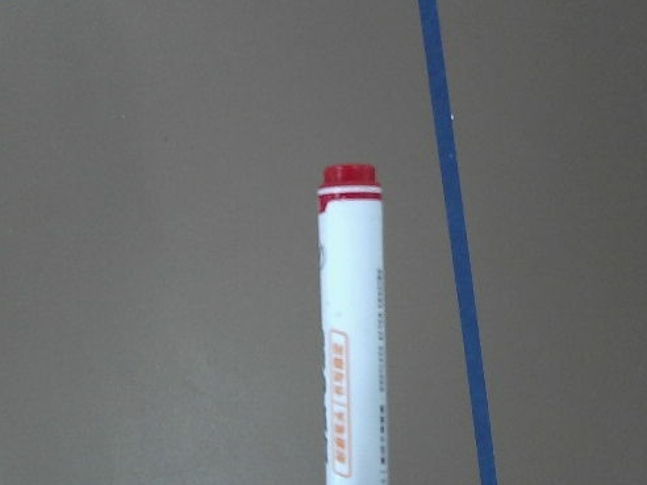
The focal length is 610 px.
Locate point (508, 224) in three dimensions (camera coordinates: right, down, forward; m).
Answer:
(0.107, -0.011, 0.355)

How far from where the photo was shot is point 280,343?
39.6 centimetres

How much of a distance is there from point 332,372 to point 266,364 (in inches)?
10.90

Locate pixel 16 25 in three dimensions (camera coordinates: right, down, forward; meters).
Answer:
(-0.196, -0.139, 0.387)

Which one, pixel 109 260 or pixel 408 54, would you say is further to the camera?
pixel 109 260

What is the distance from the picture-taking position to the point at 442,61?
0.34 metres

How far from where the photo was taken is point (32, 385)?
0.44 metres

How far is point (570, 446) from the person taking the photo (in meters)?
0.37

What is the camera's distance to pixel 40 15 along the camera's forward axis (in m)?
0.38

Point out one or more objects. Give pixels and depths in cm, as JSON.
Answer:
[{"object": "red pen", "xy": [353, 367], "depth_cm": 12.9}]

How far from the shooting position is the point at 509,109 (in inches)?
13.49

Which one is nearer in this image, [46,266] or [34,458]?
[46,266]

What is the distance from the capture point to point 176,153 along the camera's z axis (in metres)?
0.38

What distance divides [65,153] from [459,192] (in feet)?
0.83

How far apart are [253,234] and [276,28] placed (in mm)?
125

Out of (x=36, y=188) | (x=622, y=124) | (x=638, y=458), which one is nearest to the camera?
(x=622, y=124)

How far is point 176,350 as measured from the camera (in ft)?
1.35

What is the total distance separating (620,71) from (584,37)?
0.03 meters
